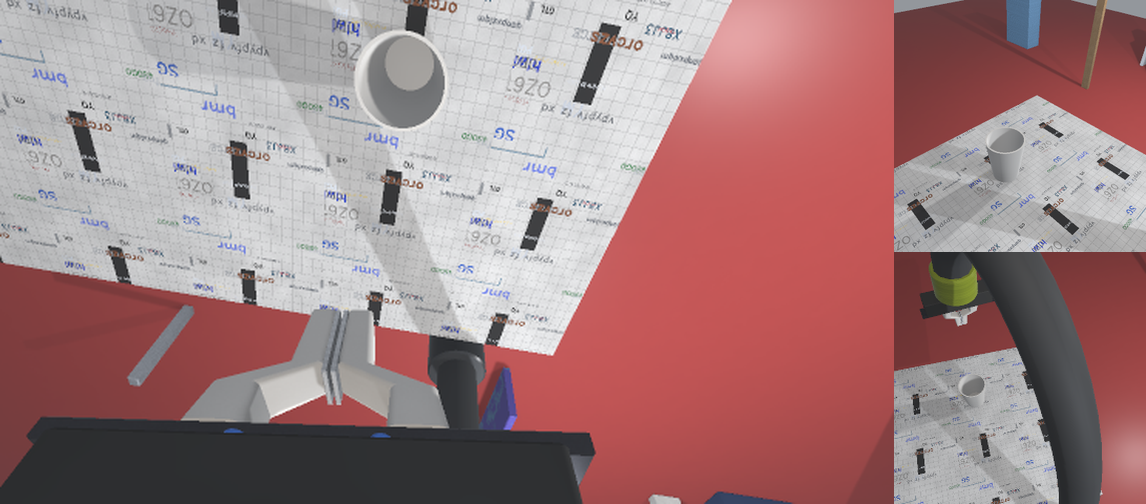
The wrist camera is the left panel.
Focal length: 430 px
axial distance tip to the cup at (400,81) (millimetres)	366
